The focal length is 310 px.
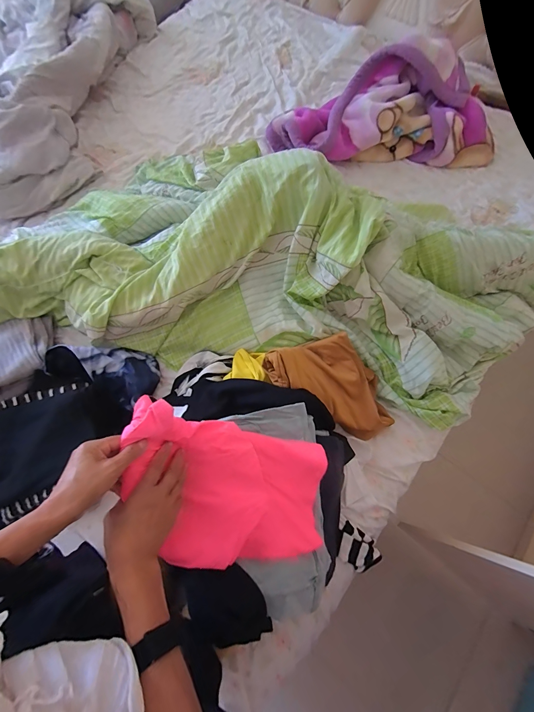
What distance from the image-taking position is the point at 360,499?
0.665m

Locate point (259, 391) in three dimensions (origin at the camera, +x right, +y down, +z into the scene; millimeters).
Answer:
(-16, 74, 656)

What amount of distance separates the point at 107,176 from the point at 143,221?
1.140 feet

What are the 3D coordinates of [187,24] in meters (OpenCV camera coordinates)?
(-0.333, -1.390, 1.309)

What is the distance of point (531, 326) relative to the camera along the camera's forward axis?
2.568 ft

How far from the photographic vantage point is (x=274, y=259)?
2.523ft

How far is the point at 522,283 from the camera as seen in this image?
0.794 m

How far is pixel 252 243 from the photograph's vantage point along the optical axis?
736 mm

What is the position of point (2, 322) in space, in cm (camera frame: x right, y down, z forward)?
(-67.7, -8.7, 80.0)

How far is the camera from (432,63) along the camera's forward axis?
95.4 cm

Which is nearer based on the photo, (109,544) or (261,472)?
(109,544)

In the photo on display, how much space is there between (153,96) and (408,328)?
1240 millimetres

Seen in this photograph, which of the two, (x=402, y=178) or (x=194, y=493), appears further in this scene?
(x=402, y=178)

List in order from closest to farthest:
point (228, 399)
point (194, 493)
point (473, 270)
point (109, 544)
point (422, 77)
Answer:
point (109, 544) → point (194, 493) → point (228, 399) → point (473, 270) → point (422, 77)

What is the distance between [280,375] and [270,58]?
4.501ft

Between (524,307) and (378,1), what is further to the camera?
(378,1)

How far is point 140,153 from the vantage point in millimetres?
1061

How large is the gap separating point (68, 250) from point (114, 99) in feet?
2.560

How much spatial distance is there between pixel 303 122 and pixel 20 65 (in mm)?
879

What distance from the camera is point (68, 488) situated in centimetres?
33.4

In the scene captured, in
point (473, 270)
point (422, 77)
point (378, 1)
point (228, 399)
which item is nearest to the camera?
point (228, 399)

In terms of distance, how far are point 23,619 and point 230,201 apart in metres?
0.766

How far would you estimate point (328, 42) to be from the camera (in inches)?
49.59
